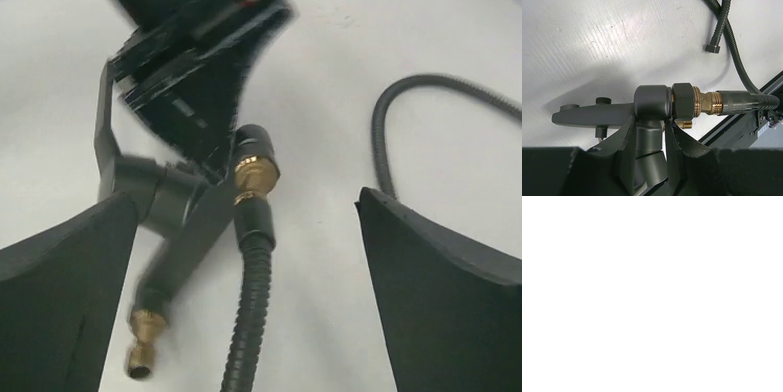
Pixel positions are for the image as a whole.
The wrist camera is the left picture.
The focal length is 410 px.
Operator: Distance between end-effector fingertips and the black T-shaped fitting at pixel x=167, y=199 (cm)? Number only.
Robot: 14.0
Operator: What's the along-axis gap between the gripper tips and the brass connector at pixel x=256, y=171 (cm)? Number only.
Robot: 6.2
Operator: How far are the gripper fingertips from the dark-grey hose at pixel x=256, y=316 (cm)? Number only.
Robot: 6.9
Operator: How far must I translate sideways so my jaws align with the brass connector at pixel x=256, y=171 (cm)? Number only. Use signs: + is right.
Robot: +0.4
